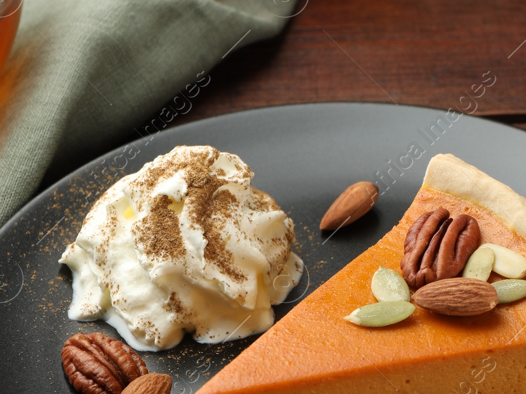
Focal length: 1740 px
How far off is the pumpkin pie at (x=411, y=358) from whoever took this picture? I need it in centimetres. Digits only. 49.9
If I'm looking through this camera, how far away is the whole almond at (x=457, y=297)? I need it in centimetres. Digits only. 50.0
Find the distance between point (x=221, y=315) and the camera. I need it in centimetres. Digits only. 52.8
